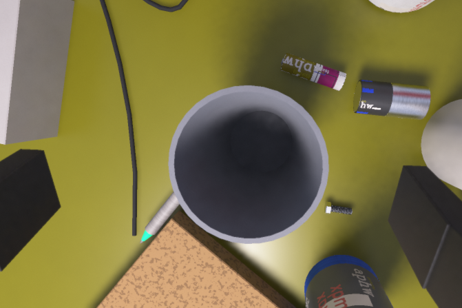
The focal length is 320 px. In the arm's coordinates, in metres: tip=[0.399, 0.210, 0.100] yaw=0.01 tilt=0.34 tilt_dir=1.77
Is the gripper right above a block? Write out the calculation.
Block: at (16, 58)
Where the gripper would land: (262, 132)
Error right in the picture ≈ -0.172 m
Error up in the picture ≈ 0.049 m
Picture right, in the arm's axes = (cos(yaw), sin(yaw)) = (cos(0.01), sin(0.01)) = (1.000, 0.010)
Picture up, in the arm's axes = (-sin(yaw), cos(yaw)) = (-0.010, 1.000)
Move = error right × picture right + error up × picture up = -0.172 × (1.000, 0.010) + 0.049 × (-0.010, 1.000) = (-0.172, 0.047) m
New position = tip + move = (0.399, 0.210) + (-0.172, 0.047) = (0.227, 0.257) m
Length of the move = √((-0.172)² + 0.047²) = 0.178 m
Lined up (within 0.02 m)? 0.178 ≥ 0.02, so no
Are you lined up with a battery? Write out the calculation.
Battery: at (312, 72)
Where the gripper would land: (262, 132)
Error right in the picture ≈ 0.037 m
Error up in the picture ≈ 0.050 m
Picture right, in the arm's axes = (cos(yaw), sin(yaw)) = (cos(0.01), sin(0.01)) = (1.000, 0.010)
Picture up, in the arm's axes = (-sin(yaw), cos(yaw)) = (-0.010, 1.000)
Move = error right × picture right + error up × picture up = 0.037 × (1.000, 0.010) + 0.050 × (-0.010, 1.000) = (0.036, 0.050) m
New position = tip + move = (0.399, 0.210) + (0.036, 0.050) = (0.435, 0.260) m
Length of the move = √(0.036² + 0.050²) = 0.062 m
Lined up (within 0.02 m)? 0.062 ≥ 0.02, so no
